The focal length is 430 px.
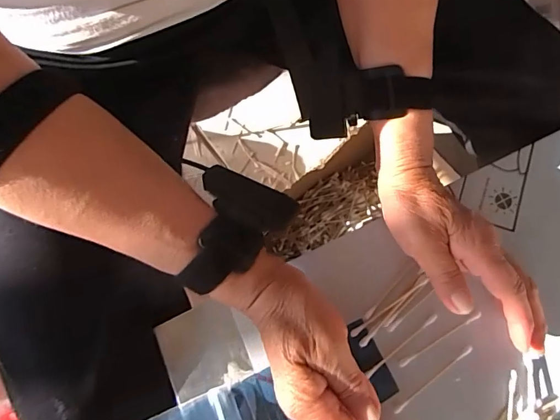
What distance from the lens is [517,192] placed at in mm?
331

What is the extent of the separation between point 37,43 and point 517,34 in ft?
1.20

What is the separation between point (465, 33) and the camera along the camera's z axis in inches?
14.46

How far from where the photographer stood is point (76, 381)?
13.01 inches

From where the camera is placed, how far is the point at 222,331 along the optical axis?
0.35 m

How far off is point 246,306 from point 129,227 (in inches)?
3.29

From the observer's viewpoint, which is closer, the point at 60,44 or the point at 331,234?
the point at 60,44

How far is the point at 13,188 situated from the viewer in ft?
0.82

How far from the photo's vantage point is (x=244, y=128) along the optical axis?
88.0 centimetres

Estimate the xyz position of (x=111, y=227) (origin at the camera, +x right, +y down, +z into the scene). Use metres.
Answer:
(-0.090, 0.008, 0.267)

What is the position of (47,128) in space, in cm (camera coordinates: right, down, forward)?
(-11.6, -4.4, 25.2)

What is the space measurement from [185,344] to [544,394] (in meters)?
0.27

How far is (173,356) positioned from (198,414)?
0.149 ft

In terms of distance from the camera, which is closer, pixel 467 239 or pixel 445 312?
pixel 467 239

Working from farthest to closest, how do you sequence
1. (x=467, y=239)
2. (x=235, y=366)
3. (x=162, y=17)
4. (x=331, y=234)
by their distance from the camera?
(x=331, y=234), (x=235, y=366), (x=162, y=17), (x=467, y=239)

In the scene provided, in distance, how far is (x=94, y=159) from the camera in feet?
0.86

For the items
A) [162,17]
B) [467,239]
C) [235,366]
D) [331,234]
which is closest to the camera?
[467,239]

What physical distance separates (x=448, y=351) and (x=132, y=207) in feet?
0.79

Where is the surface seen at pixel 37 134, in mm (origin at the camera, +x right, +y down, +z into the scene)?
(-119, -40, 249)

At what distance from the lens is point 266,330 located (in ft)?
0.92

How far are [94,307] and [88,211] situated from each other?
0.11m

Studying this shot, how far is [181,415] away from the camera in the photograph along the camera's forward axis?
0.34 meters
